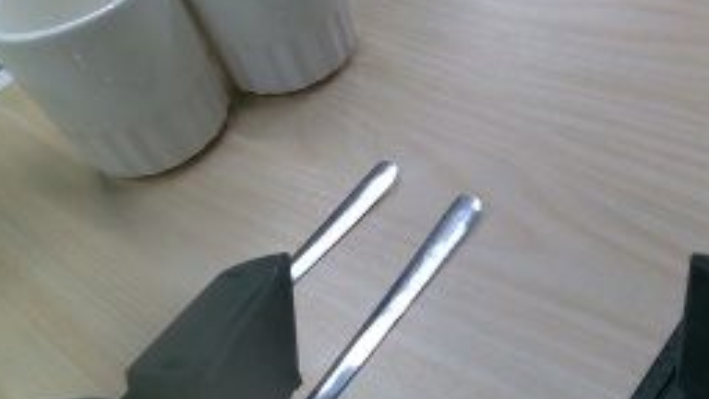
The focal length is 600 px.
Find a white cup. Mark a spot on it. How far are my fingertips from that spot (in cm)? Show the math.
Where the fingertips would meet: pixel (484, 288), depth ≈ 11.2 cm
White cup: pixel (90, 67), depth ≈ 19.3 cm
Ahead = object depth − fingertip depth = 19.3 − 11.2 = 8.1 cm
Right of the fingertips ≈ -12.1 cm
Down from the fingertips ≈ -6.6 cm
Distance = √(ahead² + right² + down²) = √(8.1² + (-12.1)² + (-6.6)²) = 16.0 cm
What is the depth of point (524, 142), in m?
0.22
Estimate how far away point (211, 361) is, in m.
0.07
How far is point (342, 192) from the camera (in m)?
0.22
